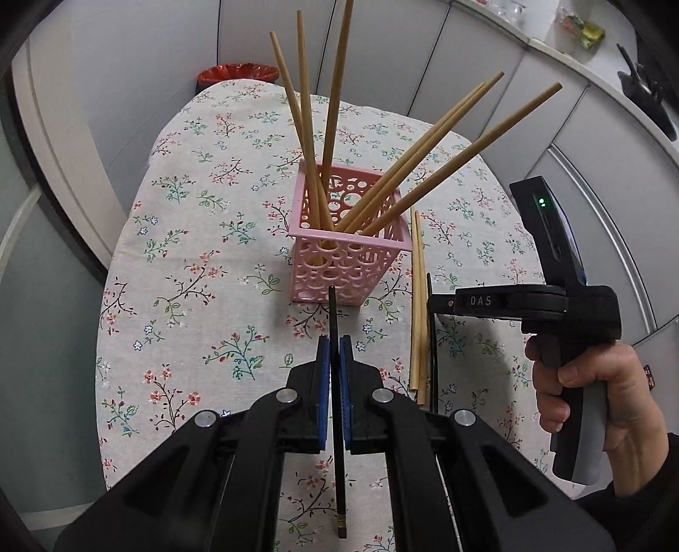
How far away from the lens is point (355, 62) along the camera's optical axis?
709 mm

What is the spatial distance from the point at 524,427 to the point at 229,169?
46.9 cm

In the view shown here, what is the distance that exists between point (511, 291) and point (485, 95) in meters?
1.173

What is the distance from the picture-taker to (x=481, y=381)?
22.1 centimetres

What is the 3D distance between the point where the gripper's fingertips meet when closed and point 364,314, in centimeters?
11.0

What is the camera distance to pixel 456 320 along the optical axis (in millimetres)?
253

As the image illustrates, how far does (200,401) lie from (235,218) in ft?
0.604

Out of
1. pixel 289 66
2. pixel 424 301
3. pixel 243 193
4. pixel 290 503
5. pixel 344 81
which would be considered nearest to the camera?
pixel 290 503

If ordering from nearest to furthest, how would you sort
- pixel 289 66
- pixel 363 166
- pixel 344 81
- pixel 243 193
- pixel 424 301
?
pixel 424 301 < pixel 243 193 < pixel 363 166 < pixel 289 66 < pixel 344 81

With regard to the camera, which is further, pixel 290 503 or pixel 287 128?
pixel 287 128

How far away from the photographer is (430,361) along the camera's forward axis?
0.225 meters

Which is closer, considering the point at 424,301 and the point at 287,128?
the point at 424,301

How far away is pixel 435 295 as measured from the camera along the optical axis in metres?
0.238

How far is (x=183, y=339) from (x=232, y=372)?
51 mm

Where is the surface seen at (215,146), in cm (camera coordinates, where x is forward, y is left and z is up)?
(30.8, 16.9, 19.0)

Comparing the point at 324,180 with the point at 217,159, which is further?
the point at 217,159

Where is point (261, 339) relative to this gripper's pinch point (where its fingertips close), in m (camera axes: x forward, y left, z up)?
(0.077, 0.061, -0.014)

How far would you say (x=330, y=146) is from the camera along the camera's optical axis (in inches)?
6.45

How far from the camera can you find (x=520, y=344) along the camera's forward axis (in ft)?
0.821

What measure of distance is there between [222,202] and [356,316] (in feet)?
0.629

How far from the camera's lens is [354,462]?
168 millimetres

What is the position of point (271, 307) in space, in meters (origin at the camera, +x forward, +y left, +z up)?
(0.224, 0.055, -0.023)

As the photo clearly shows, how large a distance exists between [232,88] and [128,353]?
0.467 meters

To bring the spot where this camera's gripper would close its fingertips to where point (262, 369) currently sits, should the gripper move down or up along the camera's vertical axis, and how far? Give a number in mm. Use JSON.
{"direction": "down", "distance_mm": 36}

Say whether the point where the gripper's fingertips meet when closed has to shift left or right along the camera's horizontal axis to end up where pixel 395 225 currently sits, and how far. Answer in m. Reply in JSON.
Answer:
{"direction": "right", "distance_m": 0.042}

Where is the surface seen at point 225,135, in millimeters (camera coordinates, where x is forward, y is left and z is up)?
(324, 163, 217)

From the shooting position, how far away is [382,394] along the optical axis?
0.074 m
